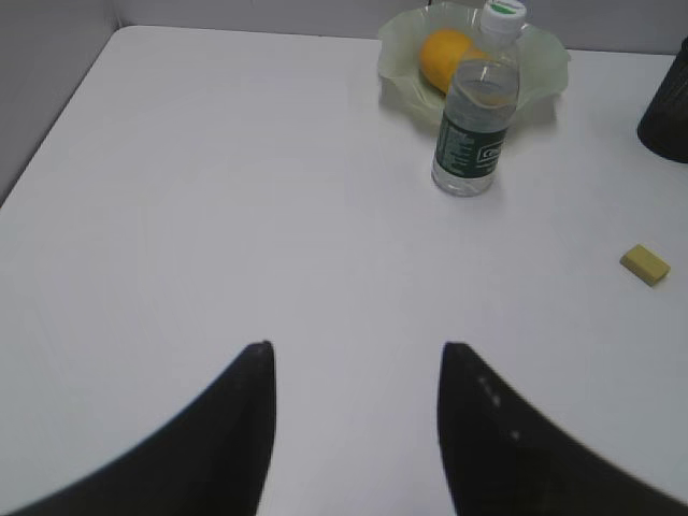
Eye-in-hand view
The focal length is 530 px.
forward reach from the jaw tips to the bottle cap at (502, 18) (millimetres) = 318
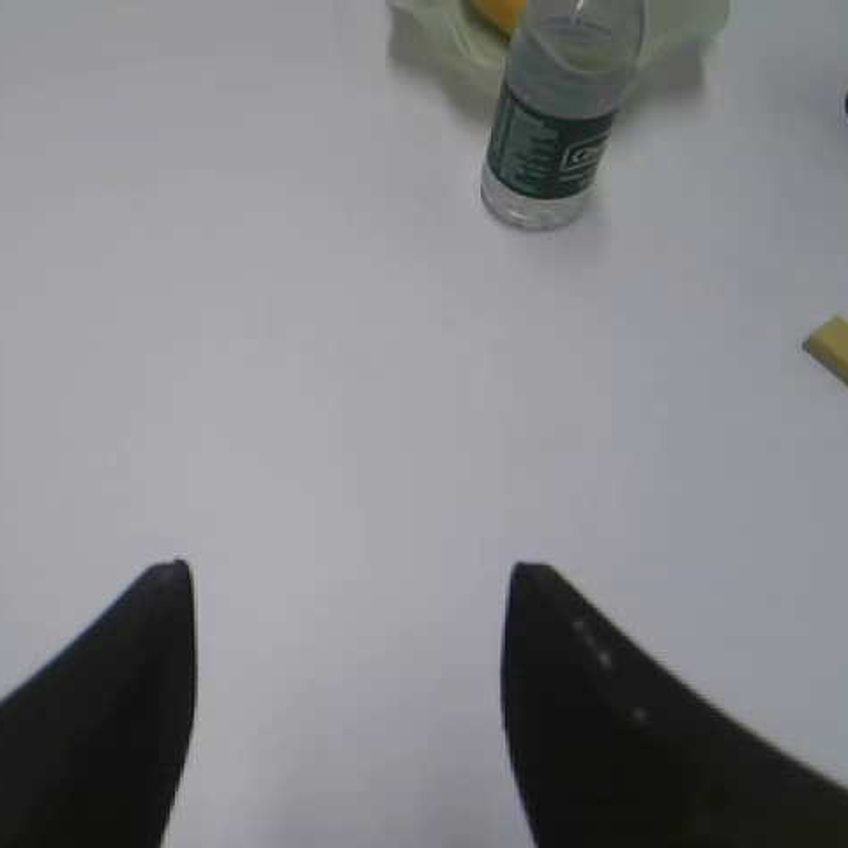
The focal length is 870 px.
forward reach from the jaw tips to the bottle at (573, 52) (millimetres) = 319
